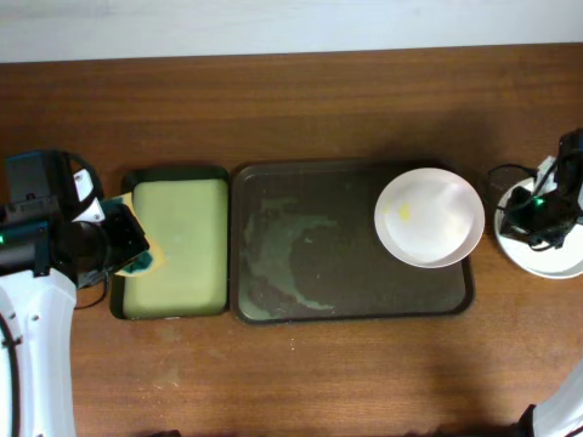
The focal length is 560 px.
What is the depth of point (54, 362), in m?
0.441
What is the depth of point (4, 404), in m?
0.412
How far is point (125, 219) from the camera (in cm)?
65.4
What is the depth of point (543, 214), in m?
0.814
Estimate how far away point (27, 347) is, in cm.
43.2
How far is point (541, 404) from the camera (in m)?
0.685
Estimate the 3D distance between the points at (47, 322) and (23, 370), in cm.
4.1
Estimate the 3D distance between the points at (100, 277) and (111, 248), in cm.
5.2
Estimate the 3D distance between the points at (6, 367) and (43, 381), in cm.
3.1
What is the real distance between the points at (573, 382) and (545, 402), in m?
0.077
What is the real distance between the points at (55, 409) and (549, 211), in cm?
66.9
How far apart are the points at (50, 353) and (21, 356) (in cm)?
2.0
